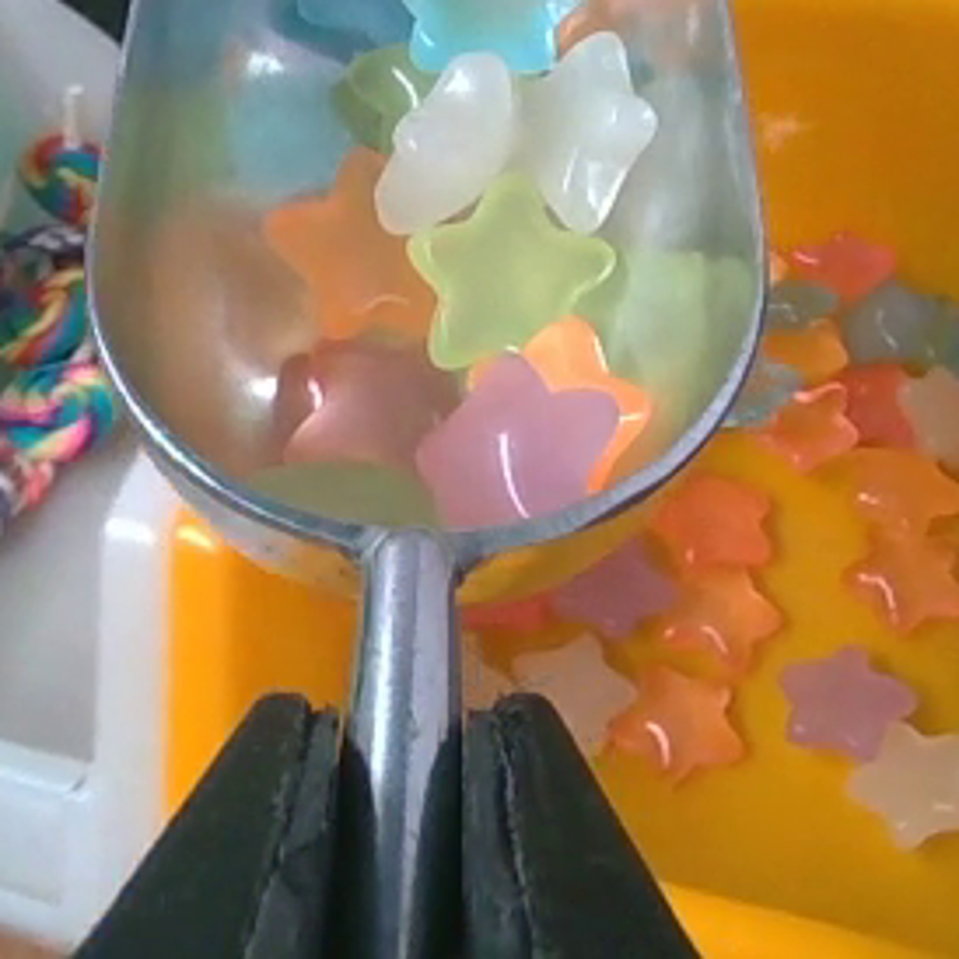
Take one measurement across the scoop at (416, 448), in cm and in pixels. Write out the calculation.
True span ≈ 4.2 cm
Edge pixels: (155, 448), (694, 448)
Apparent span = 694 - 155 = 539 px
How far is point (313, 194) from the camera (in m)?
0.127
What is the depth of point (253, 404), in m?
0.112
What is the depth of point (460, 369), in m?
0.115
